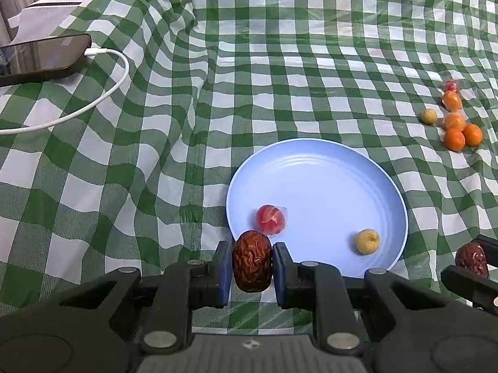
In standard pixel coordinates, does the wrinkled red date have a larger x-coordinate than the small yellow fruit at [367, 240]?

no

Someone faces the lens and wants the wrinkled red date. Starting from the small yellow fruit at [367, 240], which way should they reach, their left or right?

right

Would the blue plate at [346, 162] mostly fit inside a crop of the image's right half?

yes

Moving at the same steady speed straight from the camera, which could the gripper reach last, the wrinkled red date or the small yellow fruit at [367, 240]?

the small yellow fruit

